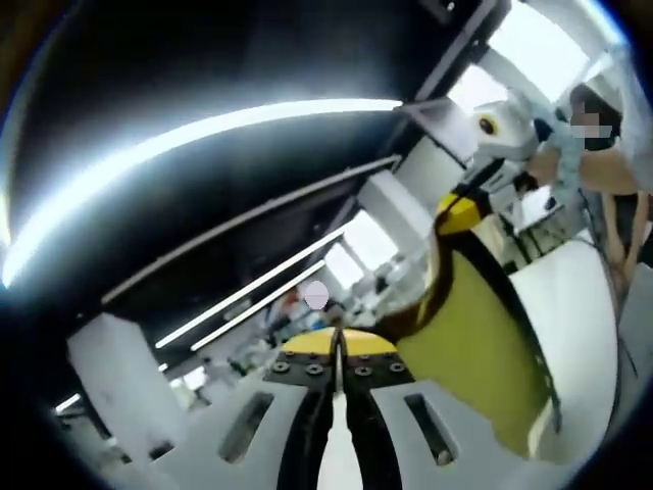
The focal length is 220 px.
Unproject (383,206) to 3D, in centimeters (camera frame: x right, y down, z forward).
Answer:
(101.0, -70.8, 461.2)

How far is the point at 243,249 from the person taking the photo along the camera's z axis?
143.27 inches

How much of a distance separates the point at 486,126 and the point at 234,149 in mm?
2506

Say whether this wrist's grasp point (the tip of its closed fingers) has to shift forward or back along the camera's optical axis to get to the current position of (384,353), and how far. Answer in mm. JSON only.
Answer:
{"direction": "back", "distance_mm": 42}

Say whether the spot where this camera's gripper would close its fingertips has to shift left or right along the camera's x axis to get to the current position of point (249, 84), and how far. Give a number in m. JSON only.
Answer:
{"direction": "left", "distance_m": 0.853}

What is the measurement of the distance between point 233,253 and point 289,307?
2.920 meters

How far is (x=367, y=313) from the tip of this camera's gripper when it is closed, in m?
2.650

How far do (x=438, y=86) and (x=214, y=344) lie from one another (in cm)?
845.0

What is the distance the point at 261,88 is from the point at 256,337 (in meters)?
6.303

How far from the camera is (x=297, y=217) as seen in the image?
4.173 meters

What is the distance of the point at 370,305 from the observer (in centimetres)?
281.8

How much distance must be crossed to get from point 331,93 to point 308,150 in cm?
91.3

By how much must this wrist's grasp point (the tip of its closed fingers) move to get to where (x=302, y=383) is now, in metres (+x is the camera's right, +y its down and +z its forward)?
(-0.010, 0.001, -0.060)

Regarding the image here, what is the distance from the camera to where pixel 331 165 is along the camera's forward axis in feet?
11.775

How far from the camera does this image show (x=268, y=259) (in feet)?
15.680

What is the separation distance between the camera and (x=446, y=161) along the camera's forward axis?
164.17 inches

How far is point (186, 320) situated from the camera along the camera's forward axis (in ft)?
12.635

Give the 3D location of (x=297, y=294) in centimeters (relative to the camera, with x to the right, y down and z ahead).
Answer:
(-113.1, 159.1, 604.5)

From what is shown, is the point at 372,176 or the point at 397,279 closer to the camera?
the point at 397,279

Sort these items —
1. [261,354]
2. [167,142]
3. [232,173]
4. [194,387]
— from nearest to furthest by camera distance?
[167,142] < [232,173] < [194,387] < [261,354]

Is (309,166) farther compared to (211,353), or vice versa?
(211,353)

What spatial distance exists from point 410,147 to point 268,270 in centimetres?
458.4

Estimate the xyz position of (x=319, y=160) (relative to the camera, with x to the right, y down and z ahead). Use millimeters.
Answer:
(-266, -1244, 3279)

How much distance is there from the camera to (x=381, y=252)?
573.3 cm

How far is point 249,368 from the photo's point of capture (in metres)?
4.643

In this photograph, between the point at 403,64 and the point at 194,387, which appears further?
the point at 194,387

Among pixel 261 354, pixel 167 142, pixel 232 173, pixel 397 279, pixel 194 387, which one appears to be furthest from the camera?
pixel 261 354
